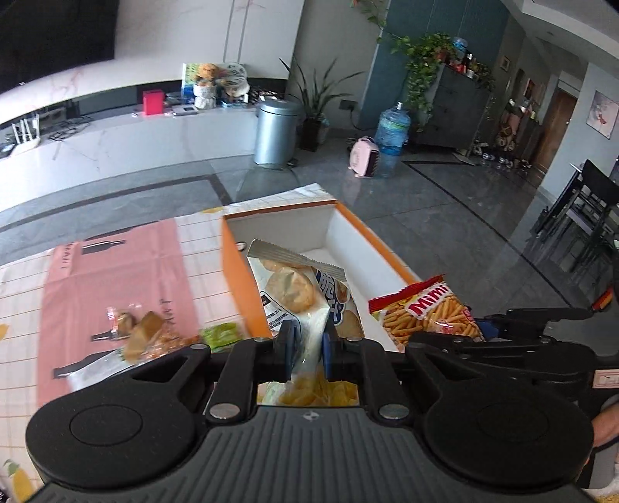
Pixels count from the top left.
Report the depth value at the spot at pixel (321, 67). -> 1.8 m
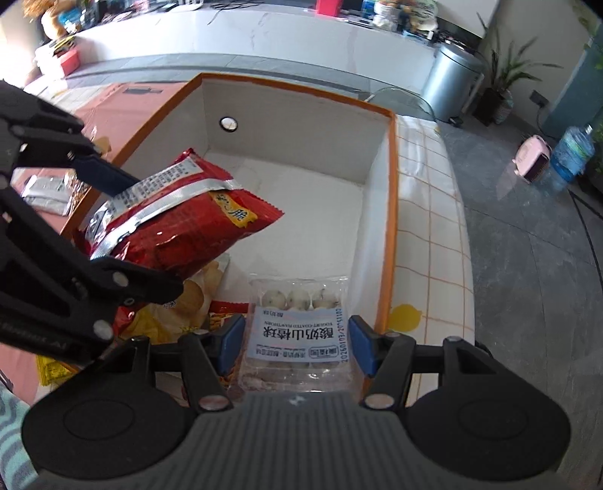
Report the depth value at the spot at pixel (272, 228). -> 0.3 m
